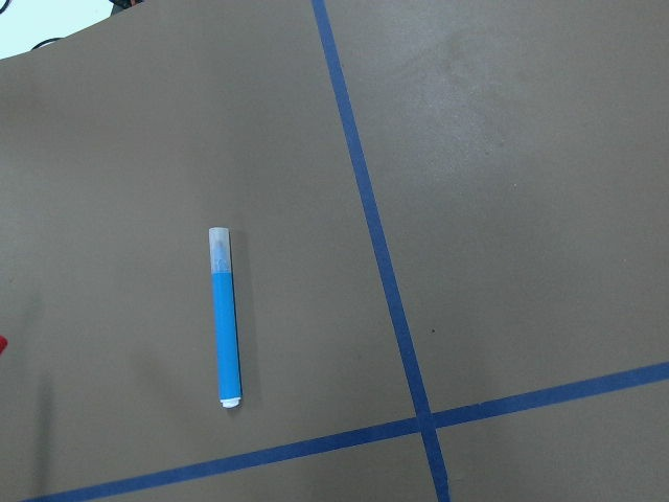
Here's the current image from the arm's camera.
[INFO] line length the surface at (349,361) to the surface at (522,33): 26.8 centimetres
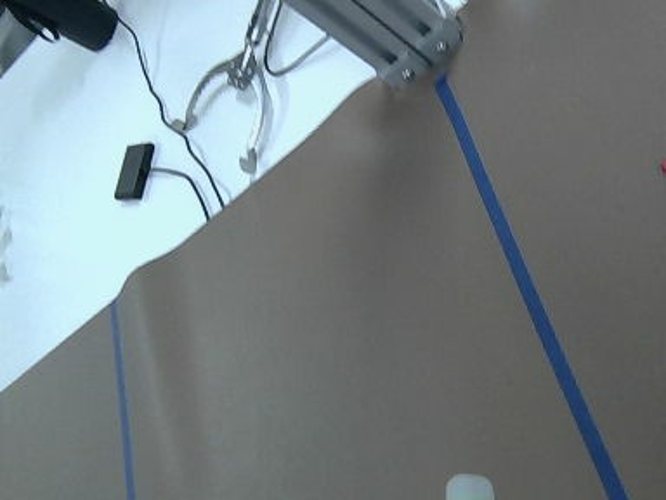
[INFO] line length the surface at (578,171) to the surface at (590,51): 8.3 centimetres
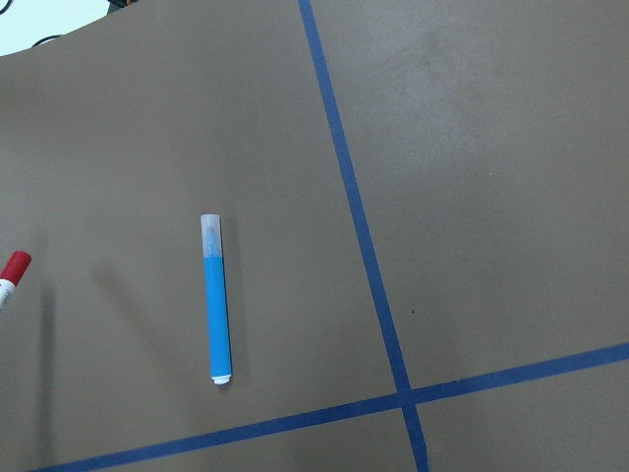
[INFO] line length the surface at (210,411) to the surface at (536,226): 28.0 centimetres
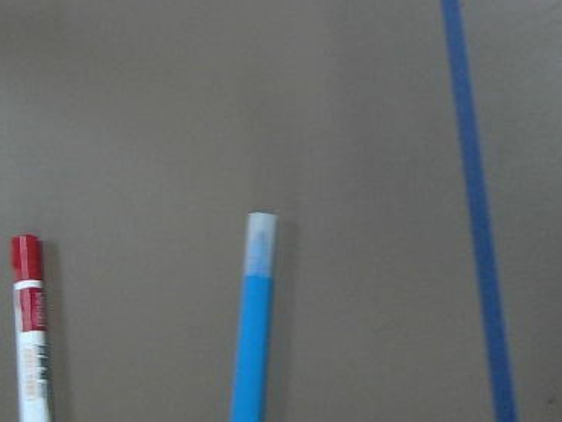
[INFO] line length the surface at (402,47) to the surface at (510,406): 19.9 centimetres
